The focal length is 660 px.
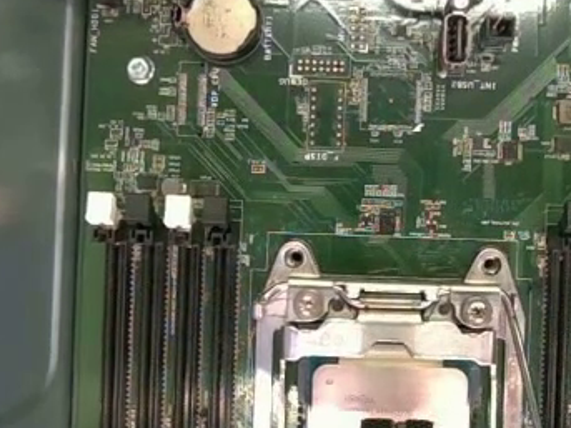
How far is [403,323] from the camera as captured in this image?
180mm

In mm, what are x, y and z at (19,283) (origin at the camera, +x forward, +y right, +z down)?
(172, -65, 17)

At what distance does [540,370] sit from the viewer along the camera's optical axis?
0.180 m

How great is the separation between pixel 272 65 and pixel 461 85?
0.179 ft

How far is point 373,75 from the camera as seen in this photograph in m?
0.186

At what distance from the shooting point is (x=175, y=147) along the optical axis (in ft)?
0.634

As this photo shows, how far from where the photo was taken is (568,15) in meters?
0.180

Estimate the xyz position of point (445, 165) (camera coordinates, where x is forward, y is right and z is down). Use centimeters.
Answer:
(18.4, 4.5, -1.4)

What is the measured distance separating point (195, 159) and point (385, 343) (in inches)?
2.93

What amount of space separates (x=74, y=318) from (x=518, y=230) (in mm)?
129

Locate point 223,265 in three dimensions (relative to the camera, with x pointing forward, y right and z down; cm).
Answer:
(19.0, -1.7, 1.4)

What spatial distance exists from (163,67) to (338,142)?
2.15 inches

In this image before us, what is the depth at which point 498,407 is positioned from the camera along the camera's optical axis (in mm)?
181

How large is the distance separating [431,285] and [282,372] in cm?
4.8

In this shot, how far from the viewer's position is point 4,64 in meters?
0.160

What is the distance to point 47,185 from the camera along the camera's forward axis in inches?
7.24

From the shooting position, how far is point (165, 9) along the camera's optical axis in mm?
193
